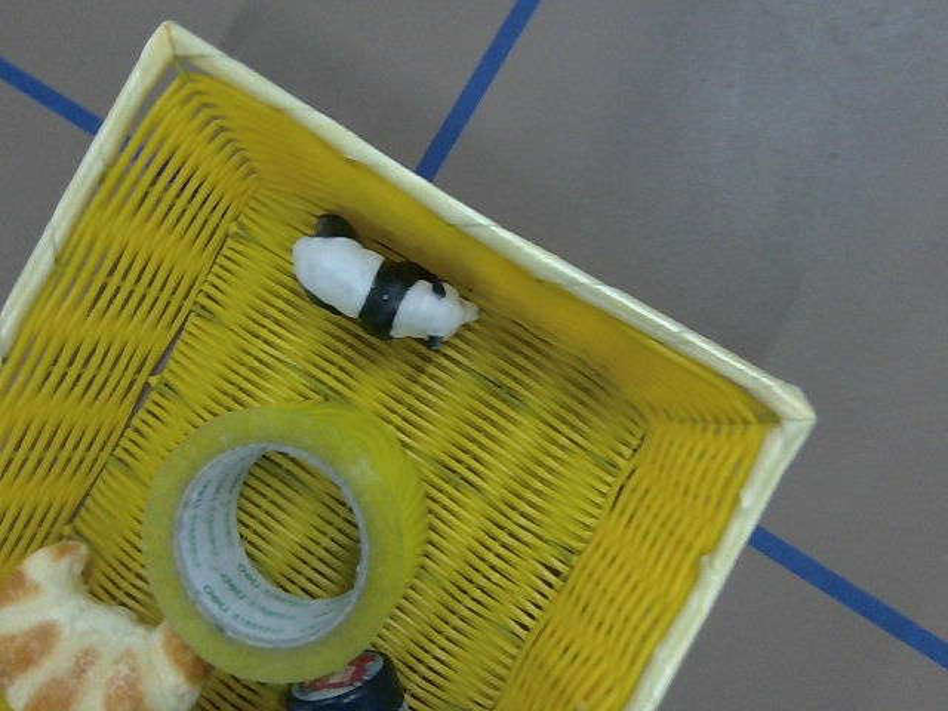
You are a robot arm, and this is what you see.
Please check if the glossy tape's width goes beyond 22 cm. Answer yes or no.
no

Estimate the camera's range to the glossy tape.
27.5 cm

